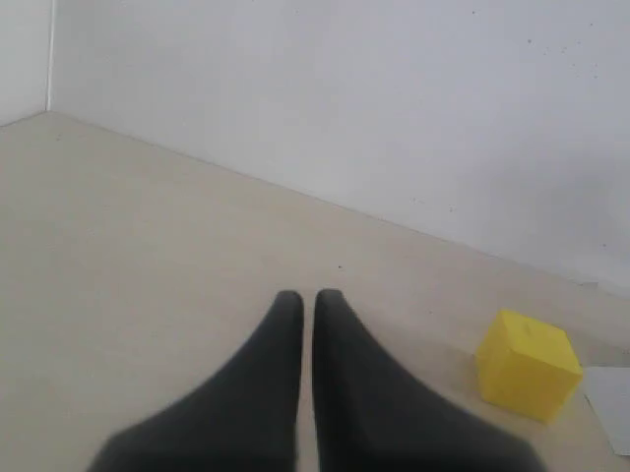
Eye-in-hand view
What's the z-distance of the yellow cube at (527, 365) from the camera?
about 40.0 centimetres
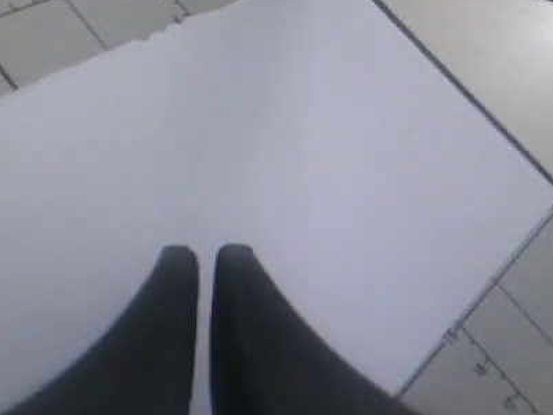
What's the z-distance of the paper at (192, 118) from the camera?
about 17.5 centimetres
